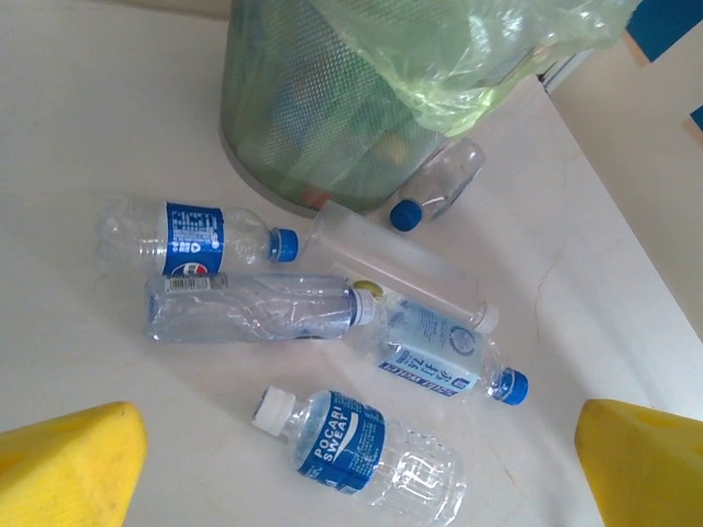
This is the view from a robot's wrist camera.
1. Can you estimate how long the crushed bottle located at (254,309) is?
Approx. 0.176 m
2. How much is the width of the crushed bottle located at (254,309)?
Approx. 0.053 m
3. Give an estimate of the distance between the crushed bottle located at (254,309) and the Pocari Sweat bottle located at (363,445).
Approx. 0.125 m
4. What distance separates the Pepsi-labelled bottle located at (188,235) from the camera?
Approx. 0.321 m
